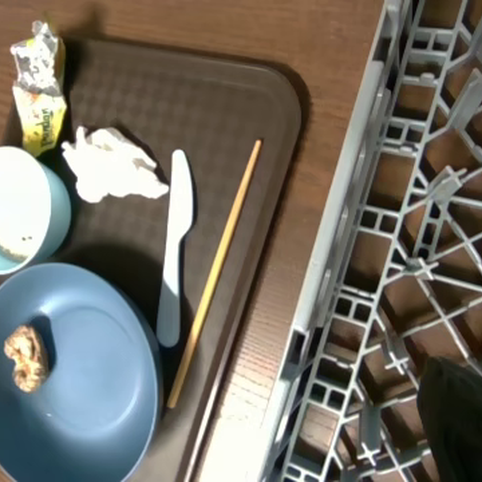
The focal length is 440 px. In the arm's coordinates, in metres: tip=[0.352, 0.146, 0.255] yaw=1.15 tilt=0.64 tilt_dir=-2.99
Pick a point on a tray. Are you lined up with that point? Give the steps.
Tray: at (192, 102)
Going straight down, the gripper lands at: (307, 326)
Offset right in the image ≈ -0.110 m
Offset up in the image ≈ 0.183 m
Image right, in the arm's axes = (cos(yaw), sin(yaw)) = (cos(1.15), sin(1.15)) = (0.408, 0.913)
Image up, in the arm's axes = (-sin(yaw), cos(yaw)) = (-0.913, 0.408)
Move = offset right × image right + offset up × image up = -0.110 × (0.408, 0.913) + 0.183 × (-0.913, 0.408) = (-0.212, -0.026) m
New position = tip + move = (0.352, 0.146) + (-0.212, -0.026) = (0.140, 0.120) m
Distance to move = √((-0.212)² + (-0.026)²) = 0.214 m
Lined up (within 0.02 m)? 0.214 ≥ 0.02, so no
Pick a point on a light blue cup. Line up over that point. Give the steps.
Light blue cup: at (10, 185)
Going straight down, the gripper lands at: (307, 326)
Offset right in the image ≈ -0.307 m
Offset up in the image ≈ 0.120 m
Image right, in the arm's axes = (cos(yaw), sin(yaw)) = (cos(1.15), sin(1.15)) = (0.408, 0.913)
Image up, in the arm's axes = (-sin(yaw), cos(yaw)) = (-0.913, 0.408)
Move = offset right × image right + offset up × image up = -0.307 × (0.408, 0.913) + 0.120 × (-0.913, 0.408) = (-0.235, -0.231) m
New position = tip + move = (0.352, 0.146) + (-0.235, -0.231) = (0.117, -0.085) m
Distance to move = √((-0.235)² + (-0.231)²) = 0.330 m
Lined up to begin with (within 0.02 m)? 0.330 ≥ 0.02, so no
